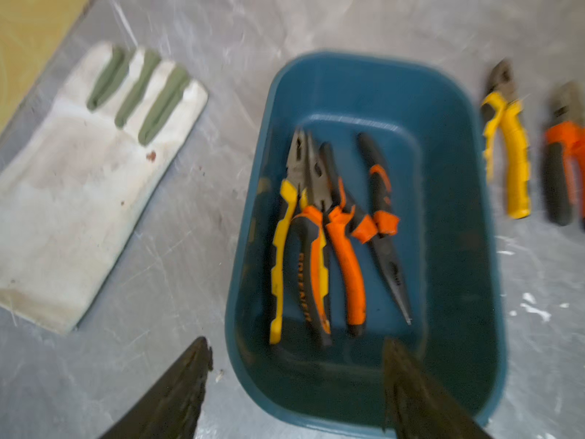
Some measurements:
(1) Does moving the orange pliers seen at column 574, row 141 to the image centre require increasing its x-coordinate?
1. no
2. yes
Solution: 1. no
(2) The yellow-handled pliers seen at column 501, row 107 gets reached by a sideways scan starting at the image centre if the scan goes which way, left or right?
1. left
2. right
Solution: 2. right
